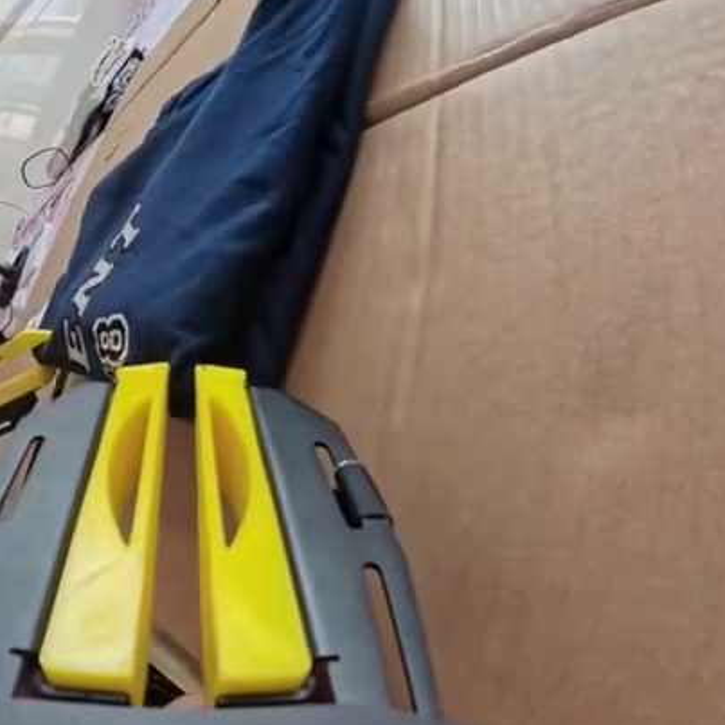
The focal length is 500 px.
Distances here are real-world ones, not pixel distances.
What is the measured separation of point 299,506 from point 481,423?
2.92 inches

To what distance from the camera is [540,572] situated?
0.12 metres

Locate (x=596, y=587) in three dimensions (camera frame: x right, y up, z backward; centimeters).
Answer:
(5.6, -4.8, -10.7)

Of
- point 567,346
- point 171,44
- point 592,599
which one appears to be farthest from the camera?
point 171,44

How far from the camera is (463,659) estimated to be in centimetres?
11.7

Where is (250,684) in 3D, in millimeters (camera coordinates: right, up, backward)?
(-11, -42, -57)

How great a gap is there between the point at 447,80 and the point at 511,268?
99 mm

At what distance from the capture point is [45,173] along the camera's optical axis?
1.13 meters

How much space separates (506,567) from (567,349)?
56 mm

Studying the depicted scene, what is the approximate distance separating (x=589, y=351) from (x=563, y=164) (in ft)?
0.20

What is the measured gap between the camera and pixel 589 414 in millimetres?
123

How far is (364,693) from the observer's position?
5.9 centimetres

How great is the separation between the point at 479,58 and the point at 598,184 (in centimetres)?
8.5

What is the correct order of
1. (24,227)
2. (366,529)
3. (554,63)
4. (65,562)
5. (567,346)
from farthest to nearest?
1. (24,227)
2. (554,63)
3. (567,346)
4. (366,529)
5. (65,562)

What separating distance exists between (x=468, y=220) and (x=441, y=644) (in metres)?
0.13

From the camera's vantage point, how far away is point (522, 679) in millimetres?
107

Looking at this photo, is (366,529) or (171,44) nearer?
(366,529)

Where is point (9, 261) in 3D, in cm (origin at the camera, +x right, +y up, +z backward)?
(-86.6, 27.1, -103.2)

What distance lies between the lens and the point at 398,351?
0.17 m

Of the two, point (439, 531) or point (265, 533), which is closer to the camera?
point (265, 533)

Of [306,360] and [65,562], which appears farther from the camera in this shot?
[306,360]

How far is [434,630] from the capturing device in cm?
12.5

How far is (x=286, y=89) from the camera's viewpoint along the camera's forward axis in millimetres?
222
